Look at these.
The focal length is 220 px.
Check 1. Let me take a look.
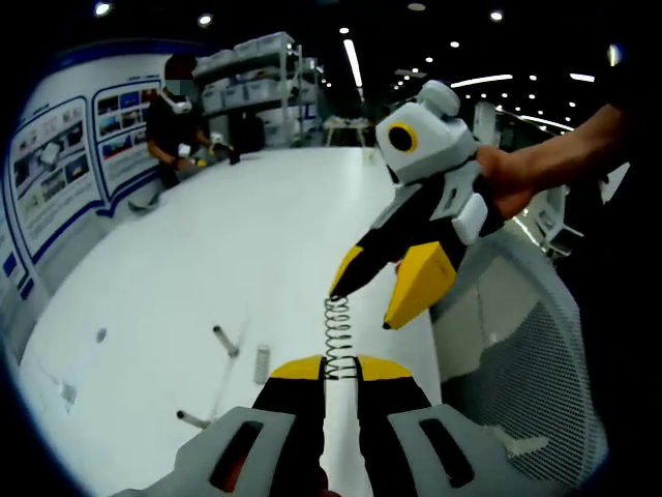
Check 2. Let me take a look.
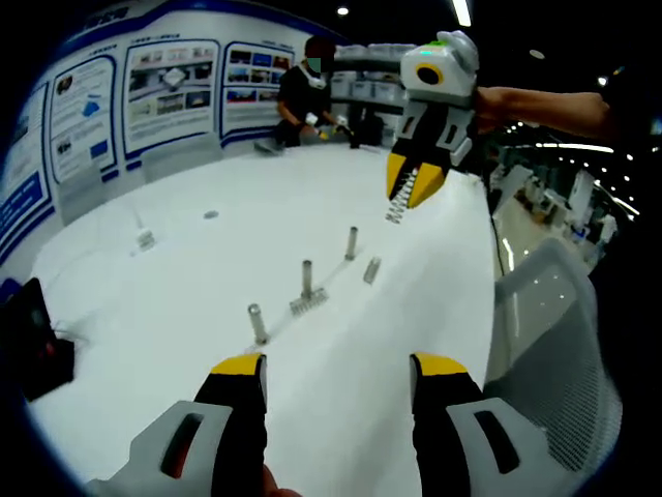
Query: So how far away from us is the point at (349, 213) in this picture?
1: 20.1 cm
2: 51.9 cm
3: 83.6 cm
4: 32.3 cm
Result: 2
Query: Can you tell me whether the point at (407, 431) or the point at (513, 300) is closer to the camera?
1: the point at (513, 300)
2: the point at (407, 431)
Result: 2
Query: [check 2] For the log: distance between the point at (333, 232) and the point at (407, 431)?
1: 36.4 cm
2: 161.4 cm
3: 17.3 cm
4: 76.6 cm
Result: 1
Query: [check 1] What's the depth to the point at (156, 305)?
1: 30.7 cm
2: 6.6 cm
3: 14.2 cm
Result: 1
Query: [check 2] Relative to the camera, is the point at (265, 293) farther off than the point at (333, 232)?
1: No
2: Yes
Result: 1
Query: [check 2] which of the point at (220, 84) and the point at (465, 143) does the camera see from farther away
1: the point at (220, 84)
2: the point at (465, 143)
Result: 1
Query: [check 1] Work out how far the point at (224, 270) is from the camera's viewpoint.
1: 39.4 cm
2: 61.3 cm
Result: 1
